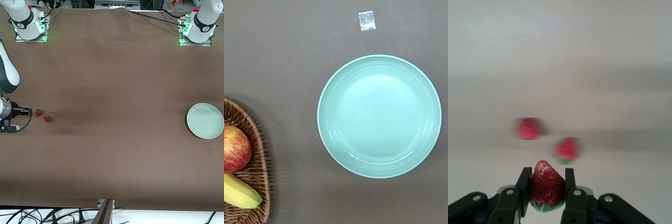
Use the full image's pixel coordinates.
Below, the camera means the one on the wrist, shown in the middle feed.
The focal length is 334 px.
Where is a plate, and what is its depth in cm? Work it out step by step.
Position in the image: (379, 115)
Endpoints: (317, 116), (441, 116)
Size in the image = 441 − 317 = 124 px
Real size ≈ 19.7 cm
Depth = focal length × real size / size in the image = 334 × 19.7 / 124 = 53.1 cm
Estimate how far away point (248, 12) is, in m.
0.55
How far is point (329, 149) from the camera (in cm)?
54.0
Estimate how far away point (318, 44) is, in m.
0.55
